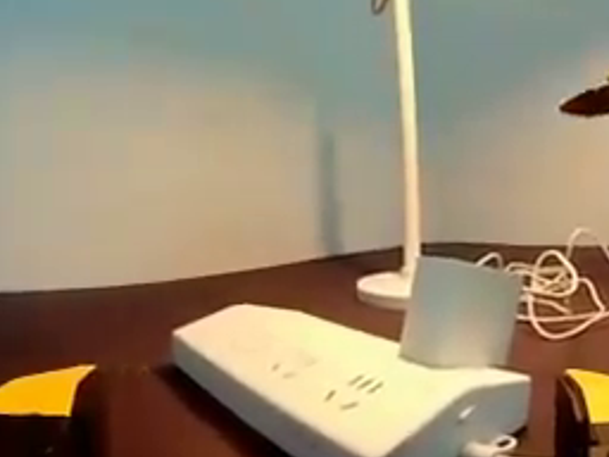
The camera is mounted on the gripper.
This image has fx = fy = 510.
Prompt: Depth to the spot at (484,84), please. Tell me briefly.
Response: The spot at (484,84) sits 90.6 centimetres from the camera.

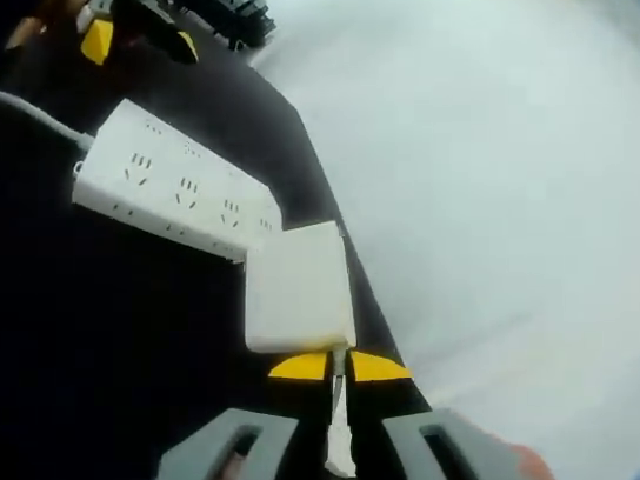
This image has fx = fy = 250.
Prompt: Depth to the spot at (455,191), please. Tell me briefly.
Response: The spot at (455,191) sits 50.5 centimetres from the camera.

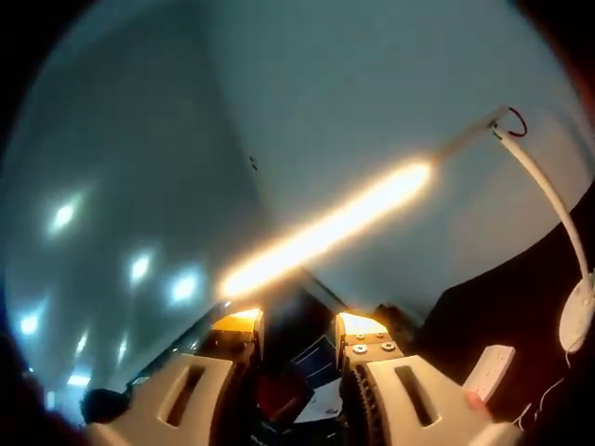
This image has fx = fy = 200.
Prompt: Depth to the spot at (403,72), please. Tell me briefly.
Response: The spot at (403,72) sits 37.5 centimetres from the camera.

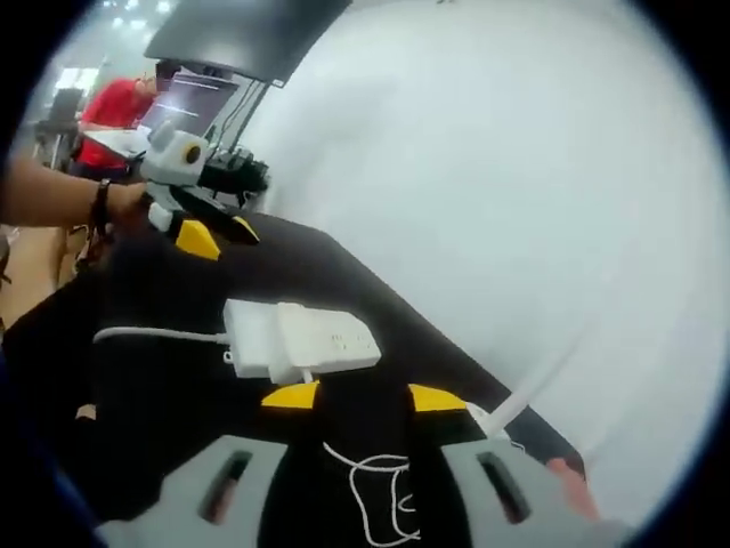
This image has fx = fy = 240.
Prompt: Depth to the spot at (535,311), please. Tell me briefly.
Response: The spot at (535,311) sits 49.5 centimetres from the camera.

